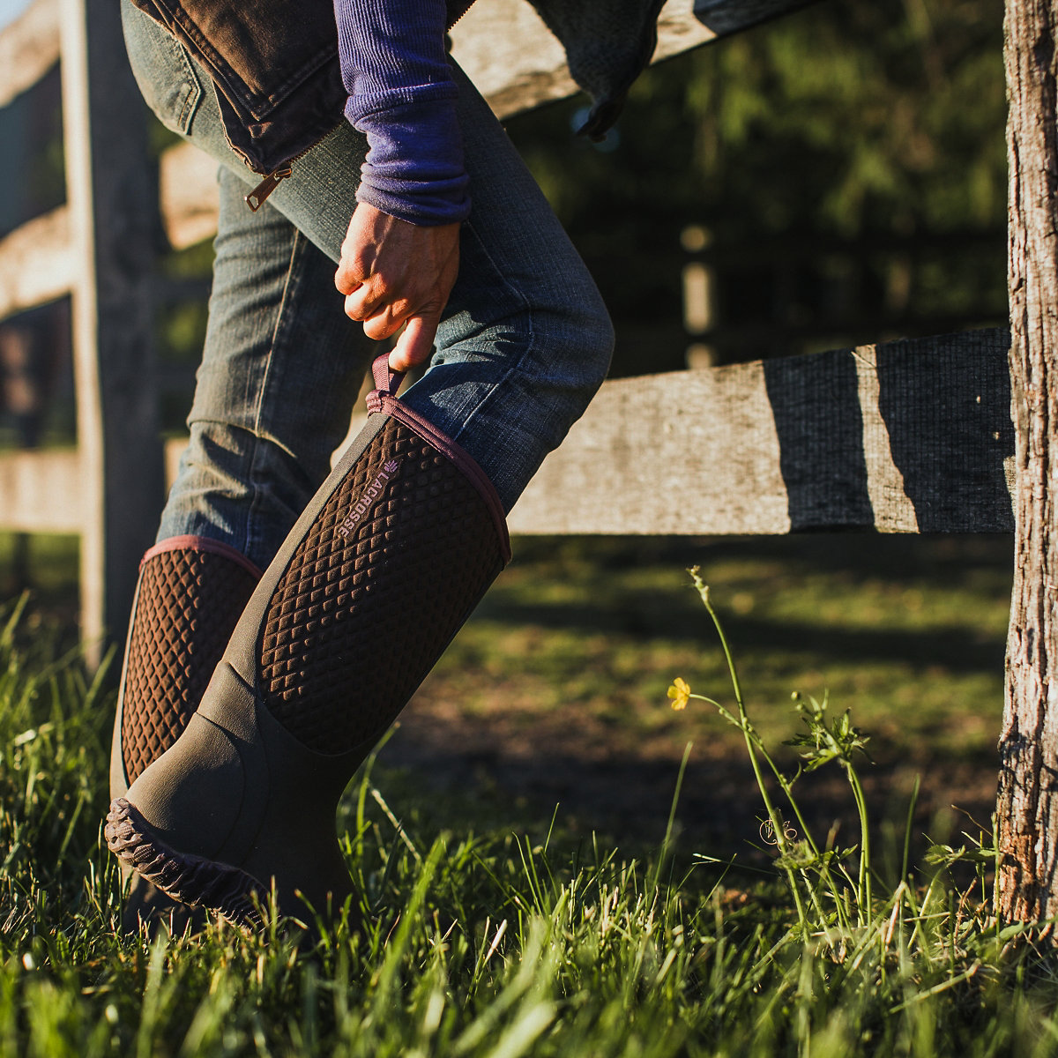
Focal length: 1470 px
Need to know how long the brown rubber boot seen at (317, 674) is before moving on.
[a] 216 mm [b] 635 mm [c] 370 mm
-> [c]
